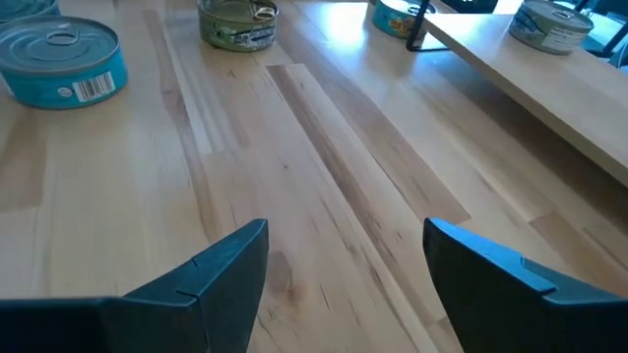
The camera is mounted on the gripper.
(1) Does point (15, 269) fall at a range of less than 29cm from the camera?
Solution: Yes
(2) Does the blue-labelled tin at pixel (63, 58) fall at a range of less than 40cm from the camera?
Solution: Yes
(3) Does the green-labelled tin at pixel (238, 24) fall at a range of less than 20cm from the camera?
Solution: No
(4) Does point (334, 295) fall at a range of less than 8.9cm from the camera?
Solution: No
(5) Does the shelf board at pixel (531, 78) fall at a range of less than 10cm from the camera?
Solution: No
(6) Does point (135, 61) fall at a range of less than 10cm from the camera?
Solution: No
